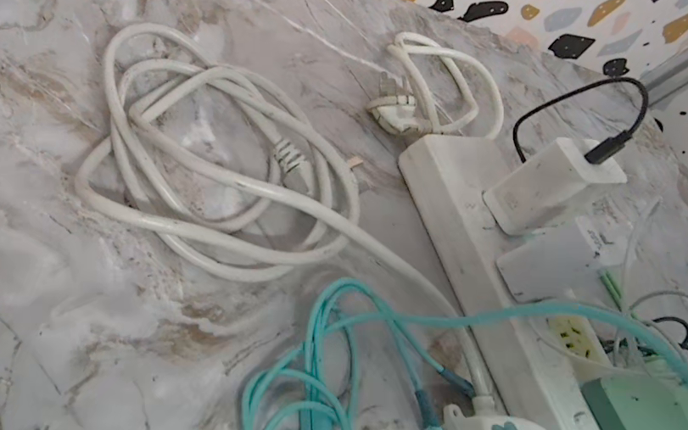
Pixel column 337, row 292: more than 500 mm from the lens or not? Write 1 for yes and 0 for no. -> 0
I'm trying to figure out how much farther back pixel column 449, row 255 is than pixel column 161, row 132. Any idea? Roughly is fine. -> Around 111 mm
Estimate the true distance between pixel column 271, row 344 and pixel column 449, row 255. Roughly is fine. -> Around 156 mm
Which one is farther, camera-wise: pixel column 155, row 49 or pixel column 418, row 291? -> Pixel column 418, row 291
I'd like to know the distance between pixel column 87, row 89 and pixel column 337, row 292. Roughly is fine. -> Around 169 mm
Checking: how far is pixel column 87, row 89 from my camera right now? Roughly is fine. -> Around 282 mm
